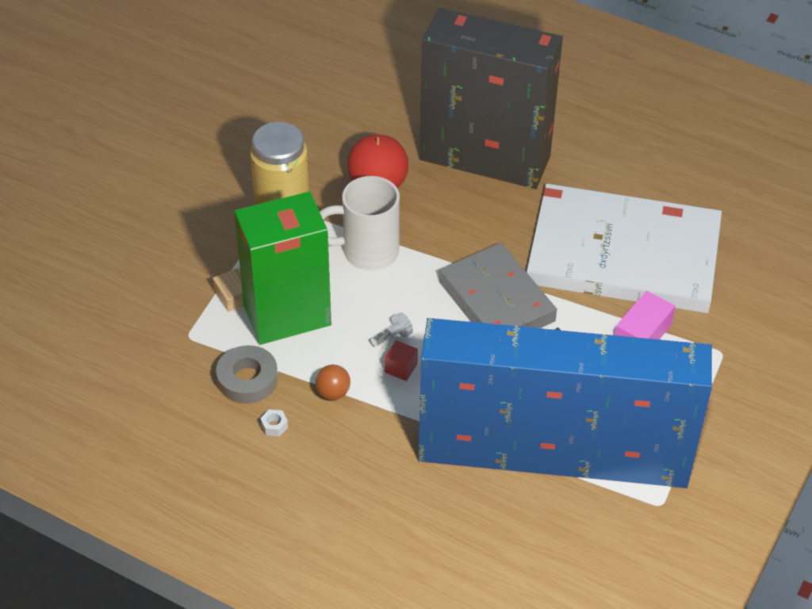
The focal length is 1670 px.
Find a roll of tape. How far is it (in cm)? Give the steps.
Location: (247, 387)
Edge pixels: (216, 374), (277, 374)
Size in pixels = 277 - 216 = 61 px
Physical size ~ 6.8 cm
Depth = focal length * physical size / size in pixels = 1670 * 6.8 / 61 = 186.2 cm
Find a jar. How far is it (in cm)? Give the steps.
Location: (278, 162)
Edge pixels: (251, 164), (307, 159)
Size in pixels = sqrt((307 - 251)**2 + (164 - 159)**2) = 56 px
Physical size ~ 6.6 cm
Depth = focal length * physical size / size in pixels = 1670 * 6.6 / 56 = 196.8 cm
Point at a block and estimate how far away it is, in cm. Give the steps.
Location: (229, 289)
Edge pixels: (224, 273), (238, 307)
Size in pixels = sqrt((238 - 224)**2 + (307 - 273)**2) = 37 px
Physical size ~ 4.5 cm
Depth = focal length * physical size / size in pixels = 1670 * 4.5 / 37 = 203.1 cm
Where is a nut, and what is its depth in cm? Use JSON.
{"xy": [273, 417], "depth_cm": 184.0}
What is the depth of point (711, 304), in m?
1.959
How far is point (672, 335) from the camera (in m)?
1.928
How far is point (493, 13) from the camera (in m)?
2.299
